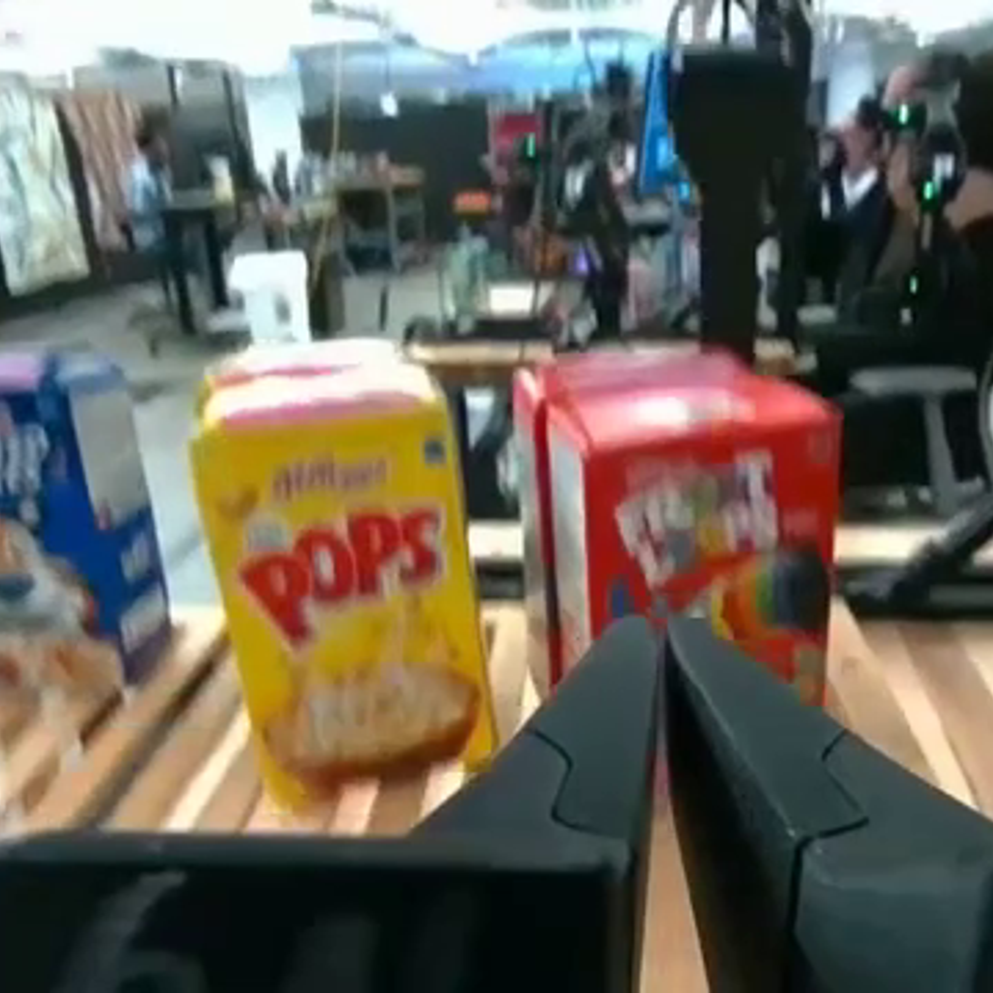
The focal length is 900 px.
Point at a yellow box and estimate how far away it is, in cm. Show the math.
Position in the image: (346, 577)
Endpoints: (220, 589), (464, 549)
Span in pixels = sqrt((464 - 220)^2 + (589 - 549)^2) = 247 px
Actual span: about 7.1 cm
Depth = focal length * actual span / span in pixels = 900 * 7.1 / 247 = 25.9 cm
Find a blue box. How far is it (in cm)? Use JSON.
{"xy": [12, 539], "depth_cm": 32.3}
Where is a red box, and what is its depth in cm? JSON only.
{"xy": [679, 539], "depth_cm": 23.8}
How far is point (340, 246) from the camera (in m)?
5.346
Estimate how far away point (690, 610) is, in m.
0.246
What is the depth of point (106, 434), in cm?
32.6
